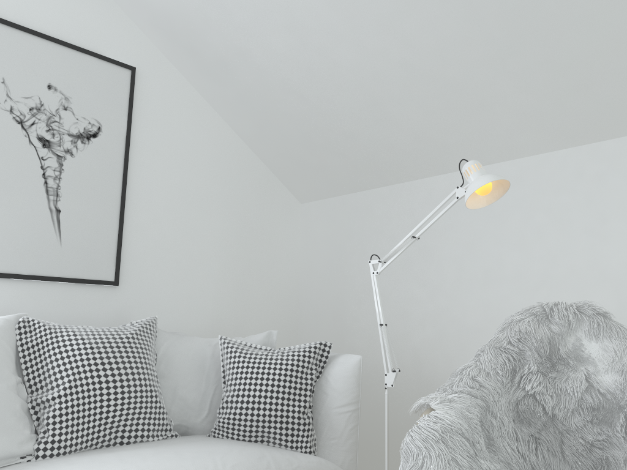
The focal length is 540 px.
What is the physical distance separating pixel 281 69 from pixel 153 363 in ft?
4.70

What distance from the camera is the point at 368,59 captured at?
2303 millimetres

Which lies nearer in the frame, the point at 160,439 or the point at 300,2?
the point at 160,439

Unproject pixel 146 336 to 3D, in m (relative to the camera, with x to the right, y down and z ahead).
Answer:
(-0.64, 0.39, 2.09)

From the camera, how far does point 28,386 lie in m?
1.79

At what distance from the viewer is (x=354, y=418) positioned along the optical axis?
78.9 inches

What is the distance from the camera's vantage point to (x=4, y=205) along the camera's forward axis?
2196mm

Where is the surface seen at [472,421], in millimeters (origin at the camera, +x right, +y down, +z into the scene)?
(387, 456, 1324)

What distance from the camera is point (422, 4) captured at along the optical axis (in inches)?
79.1

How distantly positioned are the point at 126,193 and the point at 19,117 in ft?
1.79

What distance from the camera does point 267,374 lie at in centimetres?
202

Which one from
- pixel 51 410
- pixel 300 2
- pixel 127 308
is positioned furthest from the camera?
pixel 127 308

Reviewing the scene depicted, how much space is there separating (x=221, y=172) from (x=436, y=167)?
1.15 m

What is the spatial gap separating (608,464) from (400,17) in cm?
164

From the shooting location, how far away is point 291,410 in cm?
197

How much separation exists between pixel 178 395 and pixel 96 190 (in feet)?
3.33

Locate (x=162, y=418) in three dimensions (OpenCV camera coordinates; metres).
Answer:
(-0.54, 0.66, 1.95)

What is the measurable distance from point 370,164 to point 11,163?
65.2 inches

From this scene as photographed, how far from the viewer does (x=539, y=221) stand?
230cm

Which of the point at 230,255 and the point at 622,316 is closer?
the point at 622,316

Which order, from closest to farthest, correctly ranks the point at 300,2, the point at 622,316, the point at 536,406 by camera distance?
the point at 536,406 → the point at 622,316 → the point at 300,2

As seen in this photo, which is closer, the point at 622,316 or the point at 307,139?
the point at 622,316

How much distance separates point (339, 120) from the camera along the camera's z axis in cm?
267
